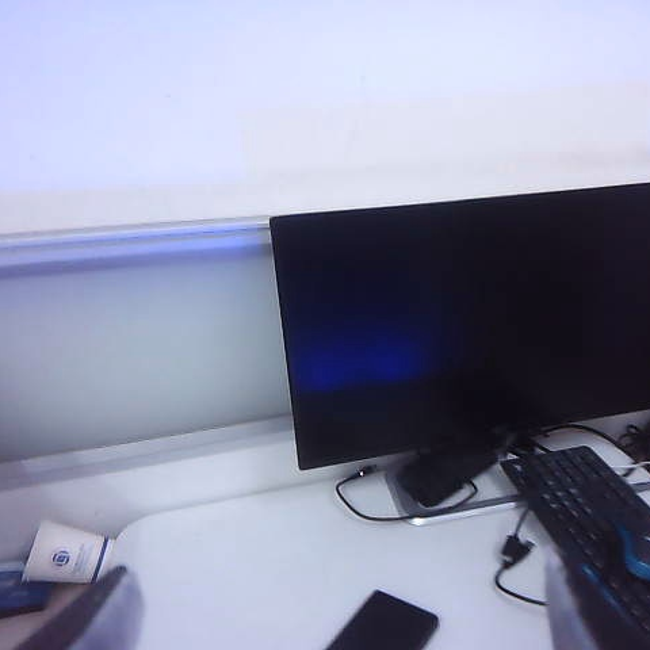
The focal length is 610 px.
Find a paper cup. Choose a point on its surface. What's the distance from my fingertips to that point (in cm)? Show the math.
Where the fingertips would meet: at (338, 573), depth ≈ 9.5 cm
Paper cup: at (67, 554), depth ≈ 74.0 cm
Ahead = object depth - fingertip depth = 74.0 - 9.5 = 64.5 cm
Right of the fingertips ≈ -38.8 cm
Down from the fingertips ≈ 23.5 cm
Total distance = √(ahead² + right² + down²) = √(64.5² + (-38.8)² + 23.5²) = 78.9 cm
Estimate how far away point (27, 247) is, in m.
0.688
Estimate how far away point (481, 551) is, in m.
0.747
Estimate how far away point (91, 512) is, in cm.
80.3
